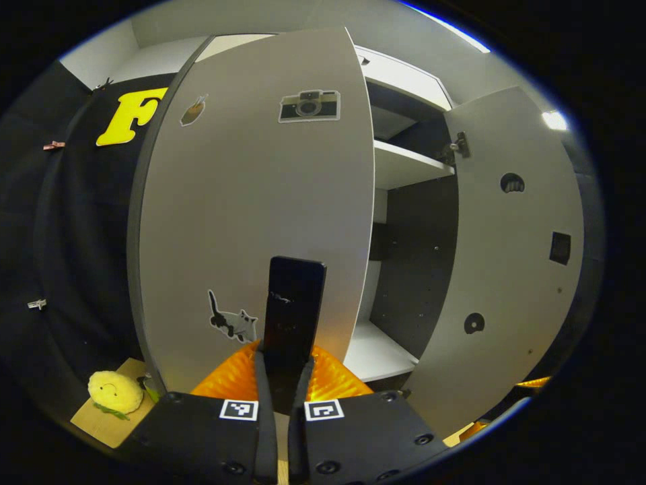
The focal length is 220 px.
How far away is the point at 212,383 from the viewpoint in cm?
7.2

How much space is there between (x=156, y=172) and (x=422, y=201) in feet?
1.658

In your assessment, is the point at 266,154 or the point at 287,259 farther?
the point at 266,154

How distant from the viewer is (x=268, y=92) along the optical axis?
0.163m

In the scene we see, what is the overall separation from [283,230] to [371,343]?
18.53 inches

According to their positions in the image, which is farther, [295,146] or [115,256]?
[115,256]

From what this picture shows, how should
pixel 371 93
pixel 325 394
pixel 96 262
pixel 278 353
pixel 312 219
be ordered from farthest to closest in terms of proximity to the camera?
1. pixel 96 262
2. pixel 371 93
3. pixel 312 219
4. pixel 278 353
5. pixel 325 394

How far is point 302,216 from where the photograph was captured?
0.159 m

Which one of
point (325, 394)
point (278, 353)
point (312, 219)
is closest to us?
point (325, 394)

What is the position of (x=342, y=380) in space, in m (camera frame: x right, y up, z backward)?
(0.014, -0.079, -0.088)

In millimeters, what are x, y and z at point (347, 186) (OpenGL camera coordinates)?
(19, 47, -155)

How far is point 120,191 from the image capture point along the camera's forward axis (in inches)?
17.24

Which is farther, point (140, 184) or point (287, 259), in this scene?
point (140, 184)

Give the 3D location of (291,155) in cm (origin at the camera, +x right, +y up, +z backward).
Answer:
(-2.3, 8.0, -16.1)

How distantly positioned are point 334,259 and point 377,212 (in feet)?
1.580

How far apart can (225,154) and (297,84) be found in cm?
11.0

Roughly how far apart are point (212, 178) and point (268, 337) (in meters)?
0.163

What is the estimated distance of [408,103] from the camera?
34.5cm

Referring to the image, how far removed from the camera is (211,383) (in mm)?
72

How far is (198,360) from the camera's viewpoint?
0.584 feet

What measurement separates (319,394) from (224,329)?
0.436 ft

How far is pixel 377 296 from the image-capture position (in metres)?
0.614

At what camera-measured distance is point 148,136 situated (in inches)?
7.07
